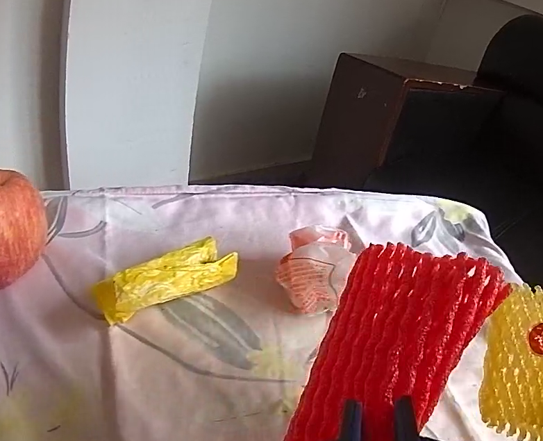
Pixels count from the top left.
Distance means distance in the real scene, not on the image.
The spot at (146, 387) lies at a distance from the spot at (240, 78) of about 107cm.
The distance between the lens and the spot at (240, 78) is 117cm.
The distance between the lens and the spot at (326, 192) is 40cm.
The spot at (408, 344) and the spot at (326, 192) are 28cm apart.
The range from the camera to the spot at (80, 34) is 65cm.
distance from the spot at (540, 201) to the spot at (80, 34) is roughly 103cm
